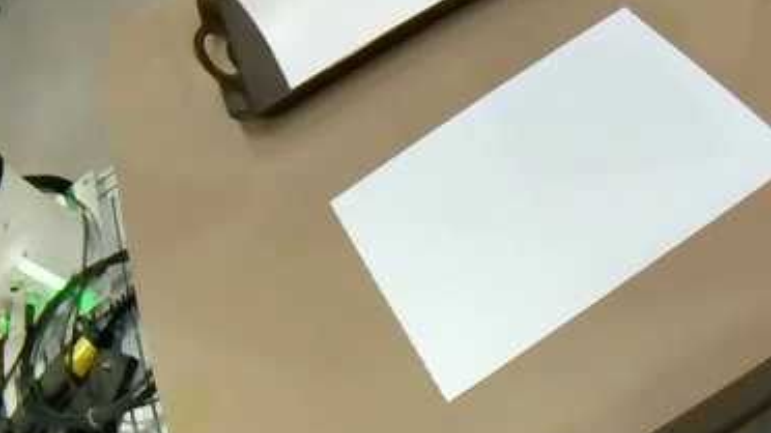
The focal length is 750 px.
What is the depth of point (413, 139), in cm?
59.2
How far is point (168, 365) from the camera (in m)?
0.571
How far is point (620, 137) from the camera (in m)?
0.533
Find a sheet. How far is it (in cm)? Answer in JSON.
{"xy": [591, 164], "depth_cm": 52.9}
